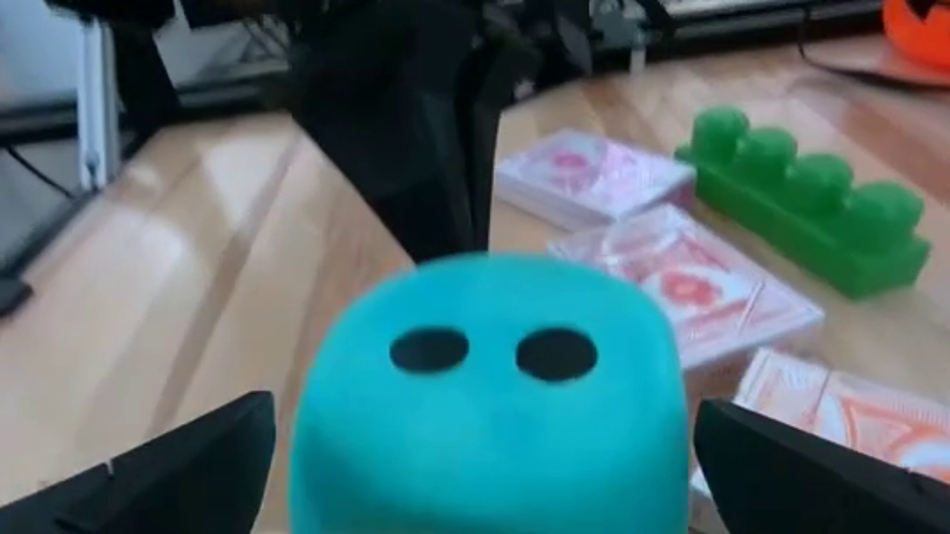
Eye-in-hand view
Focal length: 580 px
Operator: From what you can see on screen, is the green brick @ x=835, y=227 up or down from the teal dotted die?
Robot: up
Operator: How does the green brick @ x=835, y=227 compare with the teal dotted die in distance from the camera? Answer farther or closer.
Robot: farther
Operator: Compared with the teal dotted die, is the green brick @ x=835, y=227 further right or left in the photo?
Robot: right
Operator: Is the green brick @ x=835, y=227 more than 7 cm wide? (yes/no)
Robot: no
